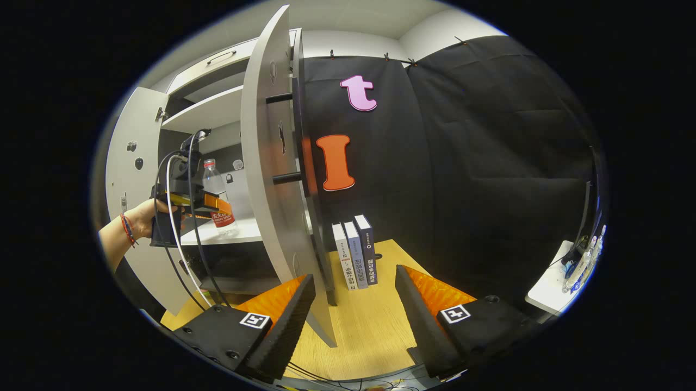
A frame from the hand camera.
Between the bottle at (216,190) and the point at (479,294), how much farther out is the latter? ~0.319m
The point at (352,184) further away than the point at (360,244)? yes
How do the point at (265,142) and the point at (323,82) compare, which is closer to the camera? the point at (265,142)
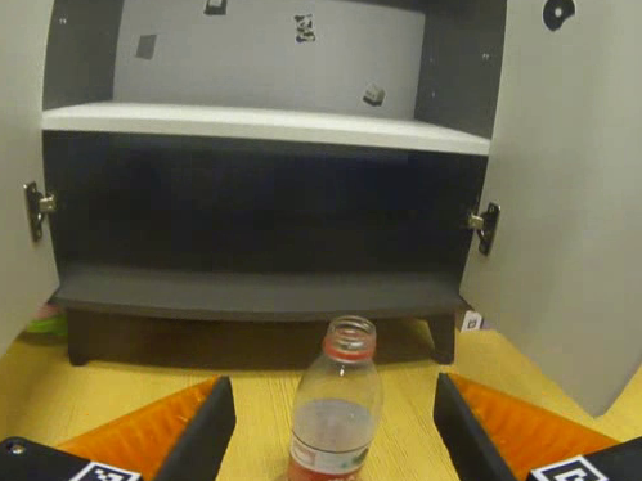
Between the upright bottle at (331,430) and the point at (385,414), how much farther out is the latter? ~0.172m
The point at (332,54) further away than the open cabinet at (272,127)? yes
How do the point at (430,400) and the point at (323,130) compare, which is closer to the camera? the point at (323,130)
